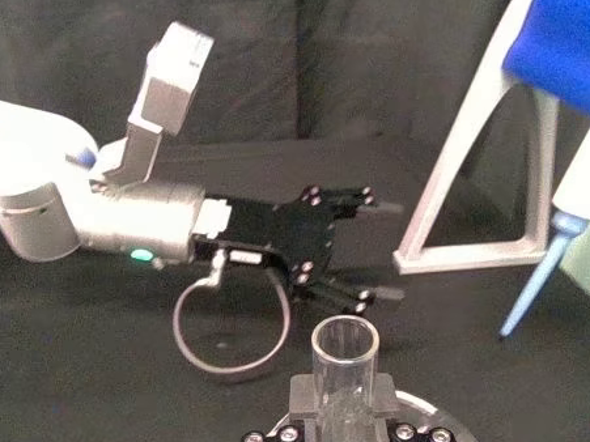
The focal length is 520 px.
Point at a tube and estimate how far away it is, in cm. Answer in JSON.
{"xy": [346, 341], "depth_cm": 14.8}
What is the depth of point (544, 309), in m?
0.484
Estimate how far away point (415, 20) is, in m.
0.742
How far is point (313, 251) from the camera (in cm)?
35.6
